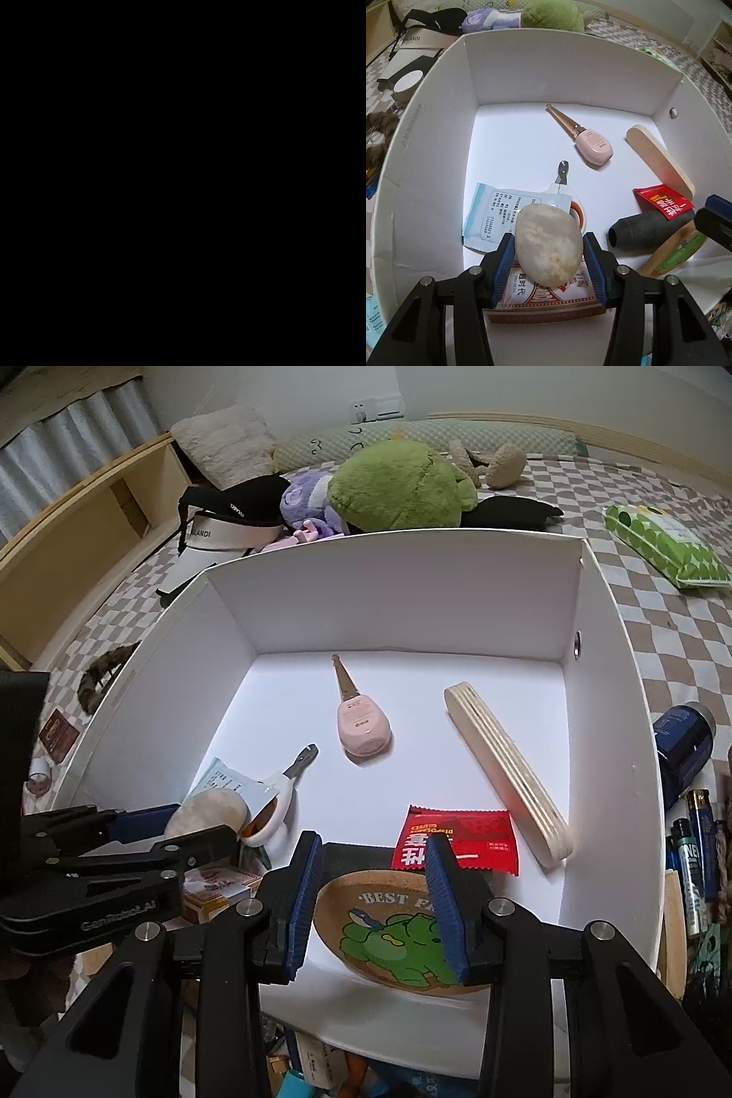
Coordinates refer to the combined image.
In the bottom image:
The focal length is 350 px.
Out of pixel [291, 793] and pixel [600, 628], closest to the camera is pixel [600, 628].
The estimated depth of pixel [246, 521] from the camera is 465 millimeters.
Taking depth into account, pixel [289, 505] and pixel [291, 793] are 480 millimeters apart.
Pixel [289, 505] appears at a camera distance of 472 millimeters.
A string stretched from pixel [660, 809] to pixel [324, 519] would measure 566 millimeters.
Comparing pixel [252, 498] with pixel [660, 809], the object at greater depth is pixel [252, 498].
